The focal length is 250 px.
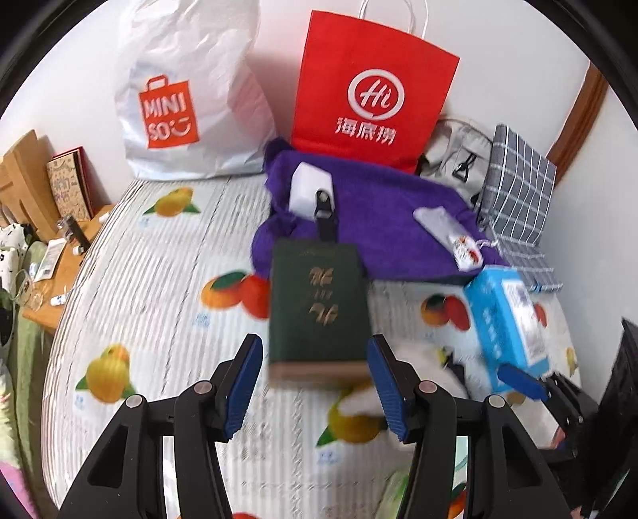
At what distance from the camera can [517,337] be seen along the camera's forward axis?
0.674ft

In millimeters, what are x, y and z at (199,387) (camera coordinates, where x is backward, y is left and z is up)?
(-72, 40, -38)

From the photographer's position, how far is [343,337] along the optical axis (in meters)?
0.172

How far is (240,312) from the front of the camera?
0.766 feet

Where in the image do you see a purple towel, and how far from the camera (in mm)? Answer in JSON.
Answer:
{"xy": [375, 224], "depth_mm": 336}

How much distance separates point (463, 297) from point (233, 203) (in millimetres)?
348

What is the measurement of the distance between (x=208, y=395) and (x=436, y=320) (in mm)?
272

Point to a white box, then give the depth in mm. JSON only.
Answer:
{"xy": [309, 190], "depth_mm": 288}

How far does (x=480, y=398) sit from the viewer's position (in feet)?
0.718

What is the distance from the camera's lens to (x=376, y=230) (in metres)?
0.327

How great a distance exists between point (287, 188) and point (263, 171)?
3.42 inches

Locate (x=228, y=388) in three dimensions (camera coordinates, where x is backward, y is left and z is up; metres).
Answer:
(-0.074, 0.030, -0.038)

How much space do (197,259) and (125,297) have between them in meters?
0.098

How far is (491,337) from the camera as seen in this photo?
0.794 ft

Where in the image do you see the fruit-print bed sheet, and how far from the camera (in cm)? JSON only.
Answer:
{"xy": [160, 288], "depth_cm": 22.9}

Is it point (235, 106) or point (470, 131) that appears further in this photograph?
point (470, 131)

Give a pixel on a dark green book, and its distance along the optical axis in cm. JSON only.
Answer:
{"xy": [317, 308], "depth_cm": 18.1}

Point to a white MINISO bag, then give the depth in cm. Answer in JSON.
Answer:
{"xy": [188, 96], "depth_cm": 19.6}

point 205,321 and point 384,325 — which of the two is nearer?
point 205,321

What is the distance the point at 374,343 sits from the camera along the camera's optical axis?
10.5 centimetres

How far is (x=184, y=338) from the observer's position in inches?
8.12

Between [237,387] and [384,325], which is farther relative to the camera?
[384,325]

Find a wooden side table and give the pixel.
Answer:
[68, 269]
